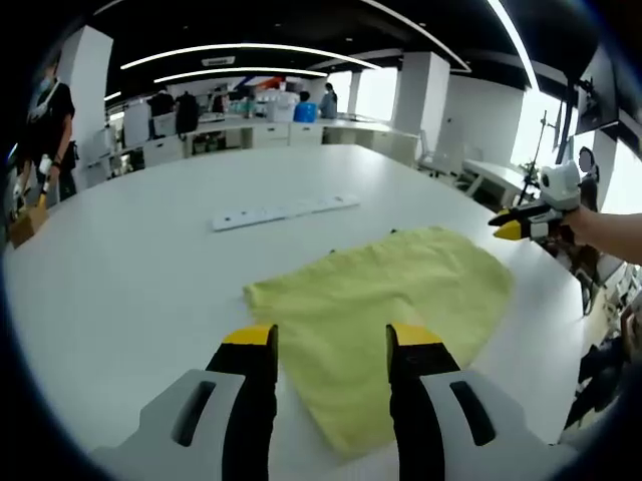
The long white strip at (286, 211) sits 37.6 centimeters from the camera.
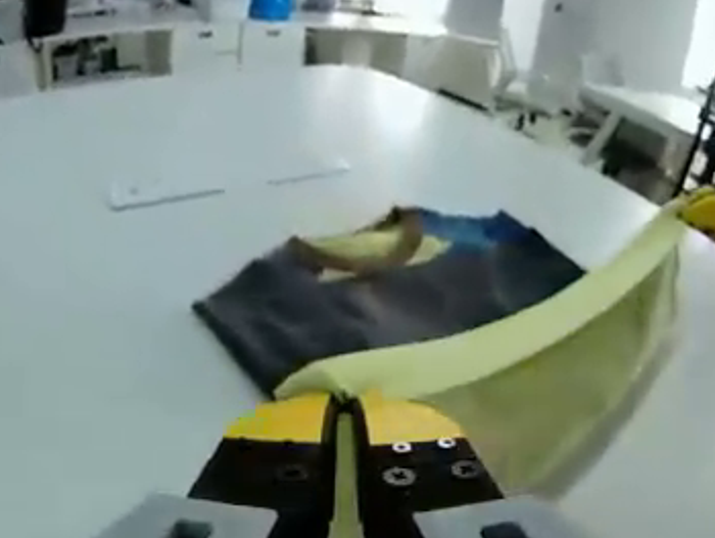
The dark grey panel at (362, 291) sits 33.8 centimeters from the camera.
